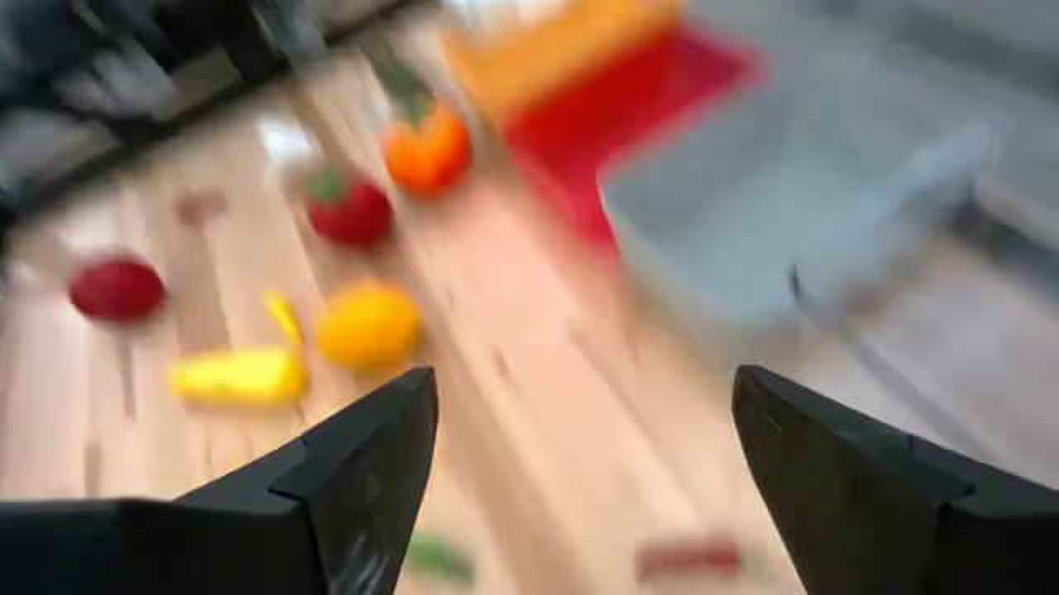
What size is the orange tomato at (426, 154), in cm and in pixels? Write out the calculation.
True span ≈ 7.4 cm
Edge pixels: (391, 173), (467, 132)
Span in pixels = sqrt((467 - 391)^2 + (173 - 132)^2) = 86 px
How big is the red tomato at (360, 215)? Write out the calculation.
True span ≈ 6.3 cm
Edge pixels: (319, 234), (390, 203)
Span in pixels = sqrt((390 - 319)^2 + (234 - 203)^2) = 77 px
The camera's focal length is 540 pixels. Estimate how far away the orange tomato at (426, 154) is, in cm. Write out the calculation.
Distance = focal length * true span / span in pixels = 540 * 7.4 / 86 = 46.5 cm
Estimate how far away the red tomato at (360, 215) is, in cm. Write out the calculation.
Distance = focal length * true span / span in pixels = 540 * 6.3 / 77 = 44.2 cm
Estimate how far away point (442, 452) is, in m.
0.352
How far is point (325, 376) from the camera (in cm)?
40.9
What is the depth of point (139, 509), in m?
0.038
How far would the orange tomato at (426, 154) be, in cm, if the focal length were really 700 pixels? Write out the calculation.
Distance = focal length * true span / span in pixels = 700 * 7.4 / 86 = 60.2 cm
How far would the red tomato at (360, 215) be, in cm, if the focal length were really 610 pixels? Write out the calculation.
Distance = focal length * true span / span in pixels = 610 * 6.3 / 77 = 49.9 cm
